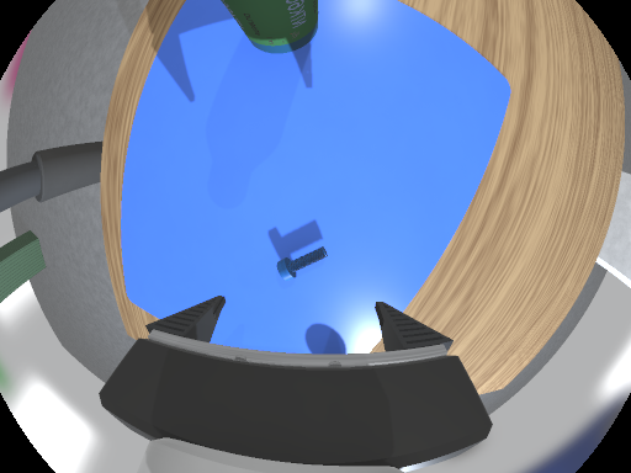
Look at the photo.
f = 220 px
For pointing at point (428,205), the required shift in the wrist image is up.
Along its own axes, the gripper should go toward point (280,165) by nineteen millimetres left and seventy-one millimetres up.
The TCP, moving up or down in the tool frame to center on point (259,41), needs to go one hundred sixty-seven millimetres up.
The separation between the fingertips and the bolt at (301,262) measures sixty-two millimetres.
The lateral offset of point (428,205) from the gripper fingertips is one hundred six millimetres right.
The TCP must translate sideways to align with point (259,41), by thirty-one millimetres left.
